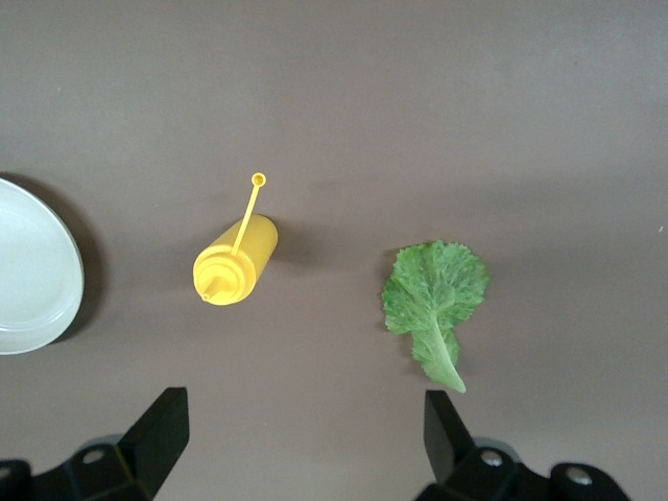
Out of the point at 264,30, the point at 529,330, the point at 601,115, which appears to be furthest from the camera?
the point at 529,330

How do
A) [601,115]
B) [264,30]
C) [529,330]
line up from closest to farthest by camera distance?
[264,30] → [601,115] → [529,330]

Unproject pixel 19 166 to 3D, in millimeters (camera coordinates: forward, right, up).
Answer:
(415, -329, 89)

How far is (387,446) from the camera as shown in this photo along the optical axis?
514 mm

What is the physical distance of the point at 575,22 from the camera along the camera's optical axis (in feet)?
1.28

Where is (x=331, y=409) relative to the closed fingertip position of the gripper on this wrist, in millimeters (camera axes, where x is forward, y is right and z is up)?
(334, 5, -135)

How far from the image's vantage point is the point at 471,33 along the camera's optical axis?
1.286 ft

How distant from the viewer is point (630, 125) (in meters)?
0.42

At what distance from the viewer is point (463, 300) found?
0.45m

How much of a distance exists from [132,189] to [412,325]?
1.102ft

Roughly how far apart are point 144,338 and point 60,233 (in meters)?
0.15

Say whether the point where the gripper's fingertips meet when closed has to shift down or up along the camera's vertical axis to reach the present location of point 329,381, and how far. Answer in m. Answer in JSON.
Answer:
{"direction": "down", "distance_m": 0.096}

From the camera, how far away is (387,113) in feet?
1.34

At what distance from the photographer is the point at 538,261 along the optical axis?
0.45 meters

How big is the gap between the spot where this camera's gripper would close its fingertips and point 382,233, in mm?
295

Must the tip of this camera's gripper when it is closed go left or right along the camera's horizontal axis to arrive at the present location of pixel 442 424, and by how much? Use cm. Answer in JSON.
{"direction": "right", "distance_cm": 4.3}

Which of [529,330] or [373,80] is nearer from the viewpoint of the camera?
[373,80]

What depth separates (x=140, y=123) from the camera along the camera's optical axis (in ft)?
1.33

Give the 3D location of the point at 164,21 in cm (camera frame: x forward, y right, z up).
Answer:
(38.3, -16.5, 22.1)

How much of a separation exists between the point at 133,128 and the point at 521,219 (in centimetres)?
42.0

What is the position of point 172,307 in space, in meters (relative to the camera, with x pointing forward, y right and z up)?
(0.458, -0.186, -0.063)

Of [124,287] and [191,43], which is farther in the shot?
[124,287]

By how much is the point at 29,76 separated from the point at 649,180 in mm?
648

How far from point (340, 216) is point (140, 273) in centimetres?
23.1

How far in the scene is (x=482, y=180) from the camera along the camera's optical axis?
42.9 centimetres

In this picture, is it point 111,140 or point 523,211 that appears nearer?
point 111,140

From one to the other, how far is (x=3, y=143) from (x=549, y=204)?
57.5 centimetres
